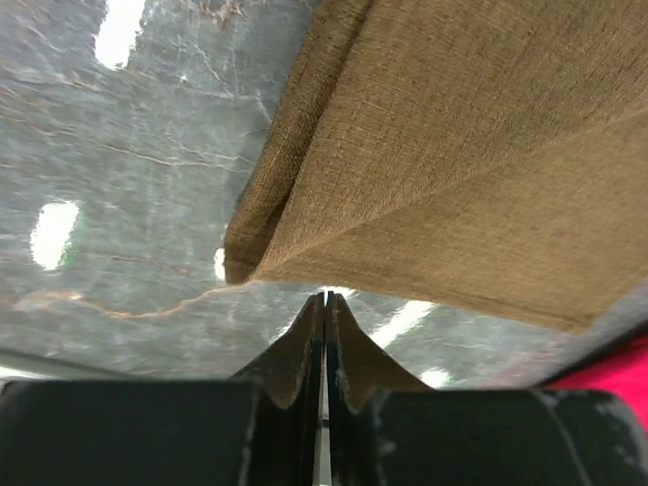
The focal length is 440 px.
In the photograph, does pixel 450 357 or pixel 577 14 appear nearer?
pixel 577 14

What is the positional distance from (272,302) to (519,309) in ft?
0.484

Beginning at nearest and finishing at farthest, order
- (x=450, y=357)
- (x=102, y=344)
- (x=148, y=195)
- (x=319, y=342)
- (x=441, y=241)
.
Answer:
1. (x=319, y=342)
2. (x=148, y=195)
3. (x=441, y=241)
4. (x=102, y=344)
5. (x=450, y=357)

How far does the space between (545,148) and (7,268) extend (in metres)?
0.249

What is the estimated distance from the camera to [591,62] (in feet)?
0.496

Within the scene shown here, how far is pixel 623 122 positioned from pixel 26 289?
0.282 meters

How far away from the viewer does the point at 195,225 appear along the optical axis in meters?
0.199

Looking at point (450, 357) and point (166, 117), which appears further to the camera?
point (450, 357)

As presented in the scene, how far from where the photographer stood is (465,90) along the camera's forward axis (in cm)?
14.6

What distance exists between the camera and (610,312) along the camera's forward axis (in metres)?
0.287

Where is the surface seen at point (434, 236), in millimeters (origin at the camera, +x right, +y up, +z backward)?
(54, 3, -216)

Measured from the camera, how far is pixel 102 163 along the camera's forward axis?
6.77 inches

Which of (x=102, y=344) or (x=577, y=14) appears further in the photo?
(x=102, y=344)

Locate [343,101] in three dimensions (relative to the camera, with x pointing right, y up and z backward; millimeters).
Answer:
(6, 45, -140)

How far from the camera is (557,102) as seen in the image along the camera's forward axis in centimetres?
15.9

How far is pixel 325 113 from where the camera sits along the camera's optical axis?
0.143 meters

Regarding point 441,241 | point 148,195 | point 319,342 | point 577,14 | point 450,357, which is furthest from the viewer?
point 450,357

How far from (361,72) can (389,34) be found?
0.013 metres

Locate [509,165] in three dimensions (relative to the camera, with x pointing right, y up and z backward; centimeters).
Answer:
(8.0, 3.3, -18.9)

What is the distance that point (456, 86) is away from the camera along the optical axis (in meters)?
0.144

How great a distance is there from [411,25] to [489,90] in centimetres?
3.9

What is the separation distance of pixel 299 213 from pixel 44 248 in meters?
0.125

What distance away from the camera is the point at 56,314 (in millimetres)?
233
